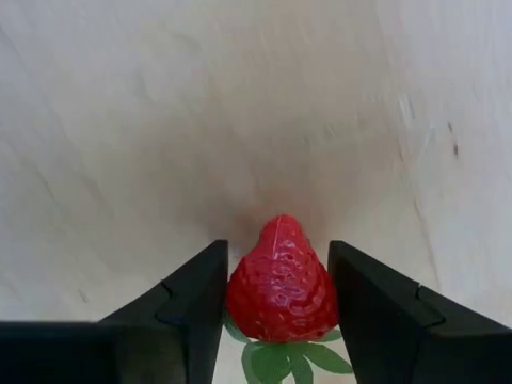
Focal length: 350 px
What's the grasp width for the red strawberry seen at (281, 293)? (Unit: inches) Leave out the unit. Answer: 1.1
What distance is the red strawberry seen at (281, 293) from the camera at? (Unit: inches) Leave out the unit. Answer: 3.3
